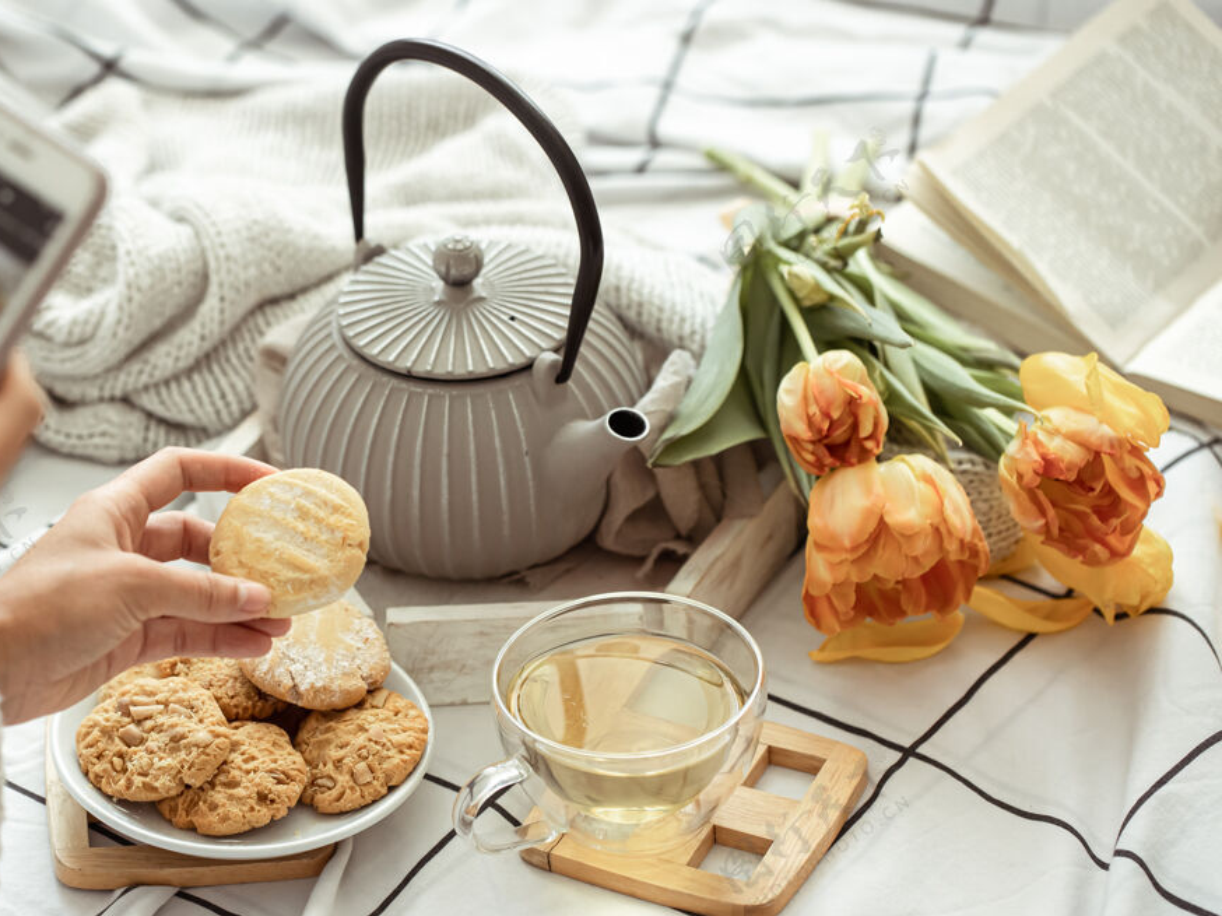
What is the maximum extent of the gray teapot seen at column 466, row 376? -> 231 millimetres
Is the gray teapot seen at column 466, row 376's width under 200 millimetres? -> Yes
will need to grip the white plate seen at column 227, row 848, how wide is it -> 129 millimetres
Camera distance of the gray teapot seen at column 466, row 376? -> 814 millimetres
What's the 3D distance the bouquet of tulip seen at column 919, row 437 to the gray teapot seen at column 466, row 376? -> 197 millimetres
